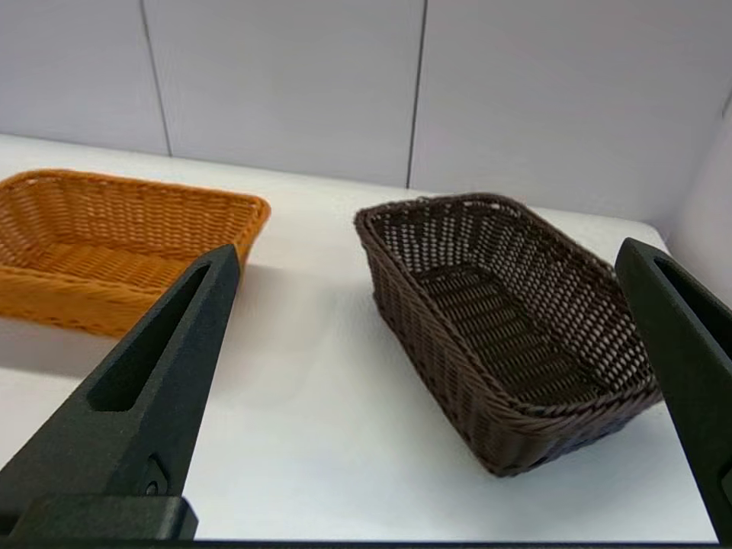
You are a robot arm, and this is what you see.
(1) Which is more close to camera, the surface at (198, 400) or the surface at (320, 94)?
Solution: surface at (198, 400)
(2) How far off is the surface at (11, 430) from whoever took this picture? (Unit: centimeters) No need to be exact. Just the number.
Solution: 38
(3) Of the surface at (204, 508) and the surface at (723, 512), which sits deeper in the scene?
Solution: surface at (204, 508)
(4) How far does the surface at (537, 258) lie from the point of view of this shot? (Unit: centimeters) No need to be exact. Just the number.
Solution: 49
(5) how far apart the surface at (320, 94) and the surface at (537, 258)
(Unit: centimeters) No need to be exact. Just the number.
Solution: 39
